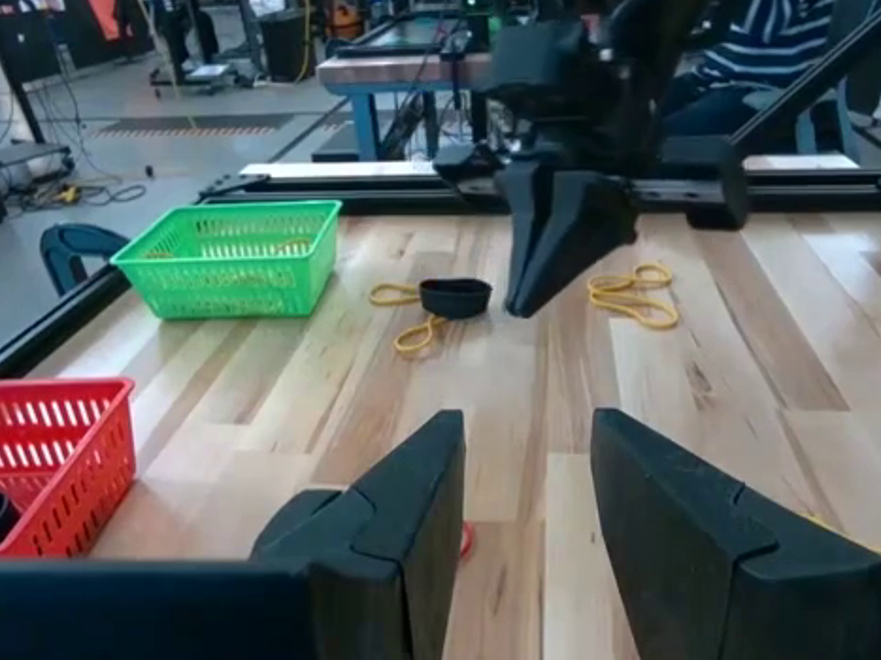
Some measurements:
So is the red basket at (25, 438) left of the fingers, or right of them?
Answer:
To center on the red basket at (25, 438), the arm must translate left.
So is the green basket at (231, 261) left of the fingers, or right of them?
Answer:
To center on the green basket at (231, 261), the arm must translate left.
camera view, up or down, to get the fingers pointed at the red basket at (25, 438)
Answer:
In the gripper's camera frame, the direction toward the red basket at (25, 438) is down.
How far ahead, along the approach direction, is the red basket at (25, 438) from the gripper fingers?
Answer:
Counting only the direction the gripper points, the red basket at (25, 438) is ahead of the jaw tips by 19.0 cm.
